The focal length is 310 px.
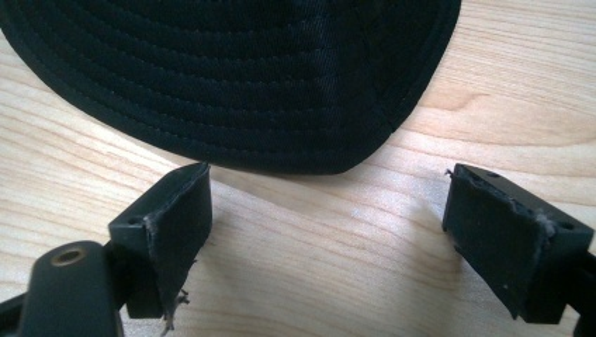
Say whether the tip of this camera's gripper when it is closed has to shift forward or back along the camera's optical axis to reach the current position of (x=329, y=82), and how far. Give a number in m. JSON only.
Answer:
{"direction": "back", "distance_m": 0.023}

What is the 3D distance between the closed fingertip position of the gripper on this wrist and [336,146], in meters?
0.022

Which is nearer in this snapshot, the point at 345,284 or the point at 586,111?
the point at 345,284

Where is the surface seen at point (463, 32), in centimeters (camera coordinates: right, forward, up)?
(8.1, 14.8, 6.6)

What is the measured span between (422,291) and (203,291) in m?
0.067

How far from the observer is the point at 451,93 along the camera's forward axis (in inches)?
5.11

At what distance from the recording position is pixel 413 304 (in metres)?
0.091

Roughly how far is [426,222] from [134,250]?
0.087 meters

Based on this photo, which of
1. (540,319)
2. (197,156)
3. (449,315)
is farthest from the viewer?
(197,156)

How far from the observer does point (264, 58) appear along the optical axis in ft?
0.301

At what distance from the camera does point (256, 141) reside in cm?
10.1

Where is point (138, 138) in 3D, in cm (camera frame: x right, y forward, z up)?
(-6.1, 11.6, 1.1)

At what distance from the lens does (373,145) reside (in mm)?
100

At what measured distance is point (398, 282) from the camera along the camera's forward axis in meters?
0.094

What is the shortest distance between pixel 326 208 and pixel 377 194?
0.019 meters

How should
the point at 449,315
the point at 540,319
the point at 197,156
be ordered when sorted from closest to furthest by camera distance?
the point at 540,319
the point at 449,315
the point at 197,156

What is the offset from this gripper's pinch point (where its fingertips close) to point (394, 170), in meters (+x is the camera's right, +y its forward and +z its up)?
(0.027, 0.000, 0.006)

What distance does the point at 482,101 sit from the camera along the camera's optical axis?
0.418 ft

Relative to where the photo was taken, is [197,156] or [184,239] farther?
[197,156]

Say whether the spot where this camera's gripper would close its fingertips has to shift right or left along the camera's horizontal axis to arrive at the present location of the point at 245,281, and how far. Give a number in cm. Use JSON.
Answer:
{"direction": "left", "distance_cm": 2.5}

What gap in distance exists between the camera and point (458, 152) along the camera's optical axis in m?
0.116

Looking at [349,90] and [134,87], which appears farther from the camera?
[134,87]

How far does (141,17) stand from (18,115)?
7.0 centimetres

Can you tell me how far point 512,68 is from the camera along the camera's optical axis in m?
0.137

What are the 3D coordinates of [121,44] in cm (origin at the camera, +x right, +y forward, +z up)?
(-6.7, 11.5, 4.7)

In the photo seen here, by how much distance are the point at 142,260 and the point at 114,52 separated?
92mm

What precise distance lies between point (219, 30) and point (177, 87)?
28 millimetres
